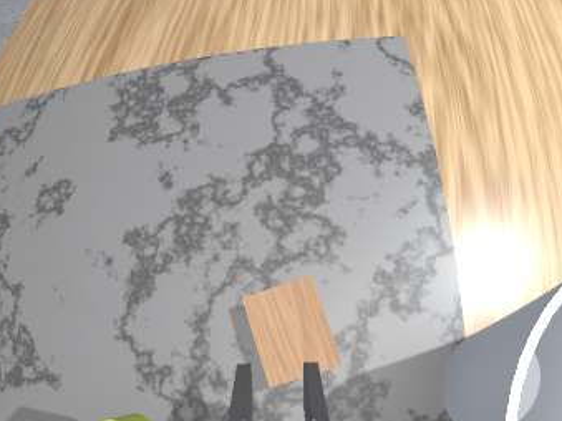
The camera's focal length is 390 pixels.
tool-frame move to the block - right 7 mm; up 1 mm; forward 44 mm
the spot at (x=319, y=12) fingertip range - 260 mm
